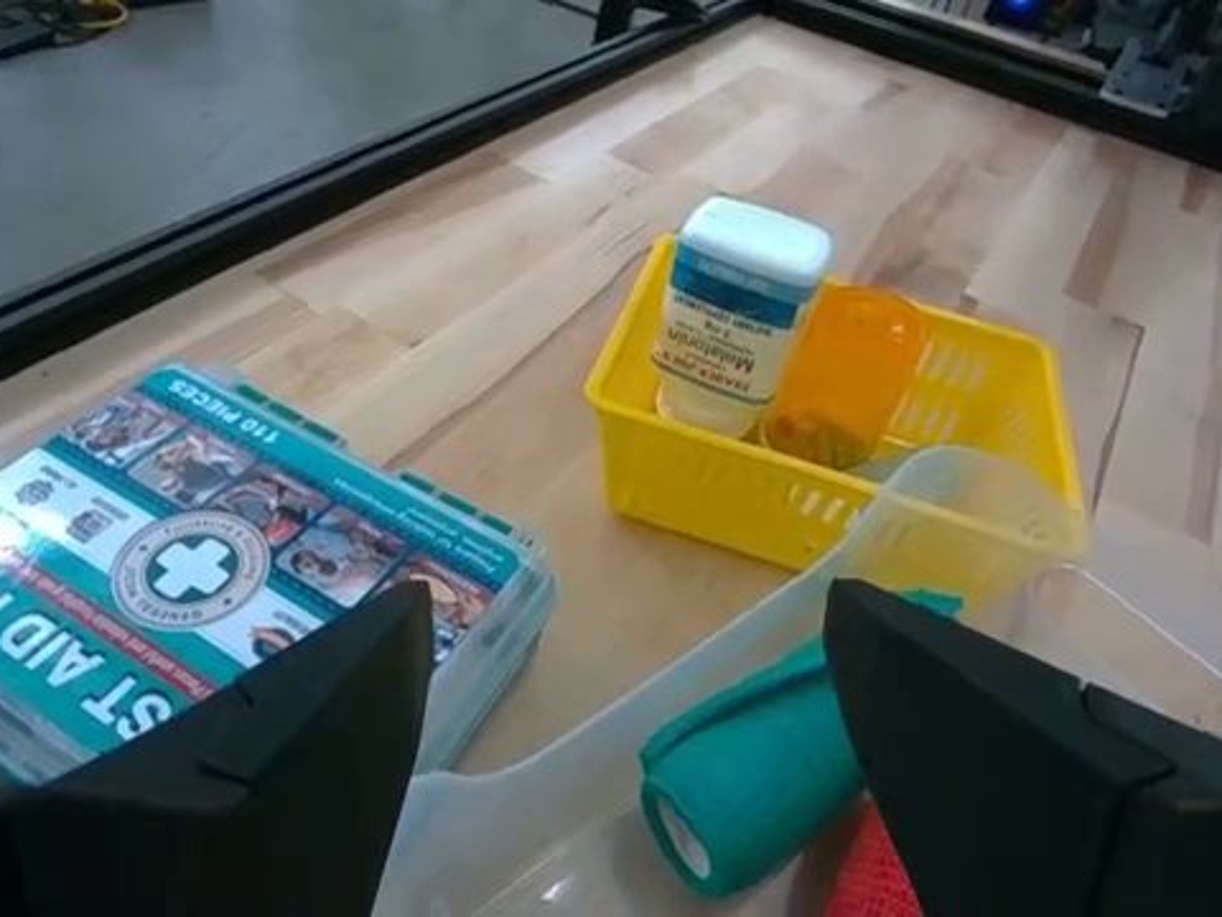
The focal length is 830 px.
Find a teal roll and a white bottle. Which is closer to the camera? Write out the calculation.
Teal roll: at (752, 778), depth ≈ 19.8 cm
White bottle: at (752, 255), depth ≈ 26.3 cm
Comparison: 19.8 < 26.3
Closer to the camera: teal roll
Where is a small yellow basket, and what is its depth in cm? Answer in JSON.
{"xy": [696, 482], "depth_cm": 26.2}
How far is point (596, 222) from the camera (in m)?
0.430
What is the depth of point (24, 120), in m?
2.061
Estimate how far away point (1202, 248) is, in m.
0.501
